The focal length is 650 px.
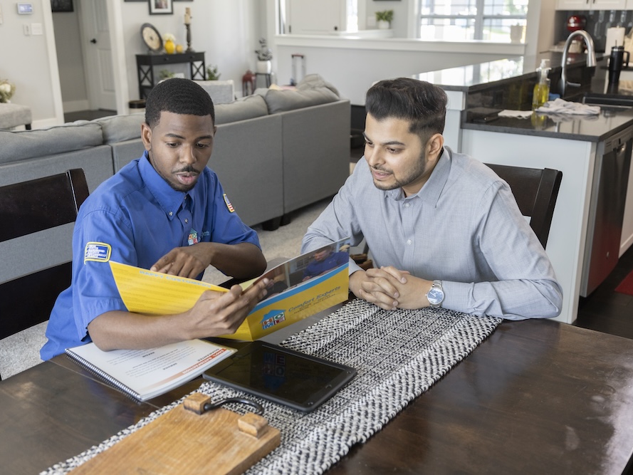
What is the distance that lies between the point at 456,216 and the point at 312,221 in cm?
301

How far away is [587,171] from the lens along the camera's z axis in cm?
286

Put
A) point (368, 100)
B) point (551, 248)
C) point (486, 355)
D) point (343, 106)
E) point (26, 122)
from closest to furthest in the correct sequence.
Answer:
point (486, 355) < point (368, 100) < point (551, 248) < point (343, 106) < point (26, 122)

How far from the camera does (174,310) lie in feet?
4.07

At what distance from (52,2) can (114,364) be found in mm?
8875

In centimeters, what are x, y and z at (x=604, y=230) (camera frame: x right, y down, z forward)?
(141, -3, 316)

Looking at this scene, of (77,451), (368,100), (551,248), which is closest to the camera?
(77,451)

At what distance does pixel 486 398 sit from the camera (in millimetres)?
1082

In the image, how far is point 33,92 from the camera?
7.46 metres

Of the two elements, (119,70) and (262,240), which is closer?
(262,240)

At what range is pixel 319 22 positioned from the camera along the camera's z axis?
28.2ft

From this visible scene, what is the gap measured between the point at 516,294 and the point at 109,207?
90cm

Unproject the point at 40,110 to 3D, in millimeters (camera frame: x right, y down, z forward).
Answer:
(-3182, -1460, 7586)

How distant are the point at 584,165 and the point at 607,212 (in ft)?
1.36

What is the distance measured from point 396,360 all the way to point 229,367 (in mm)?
305

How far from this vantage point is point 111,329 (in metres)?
1.23

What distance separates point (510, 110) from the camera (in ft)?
11.8

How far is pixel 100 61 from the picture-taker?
9.09 meters

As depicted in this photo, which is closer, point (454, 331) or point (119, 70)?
point (454, 331)

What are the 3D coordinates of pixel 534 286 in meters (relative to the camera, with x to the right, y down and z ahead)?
(0.49, 0.11, 1.45)

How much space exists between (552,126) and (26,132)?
7.89 ft

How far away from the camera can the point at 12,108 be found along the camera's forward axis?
6.38 metres

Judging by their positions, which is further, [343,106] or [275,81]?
[275,81]
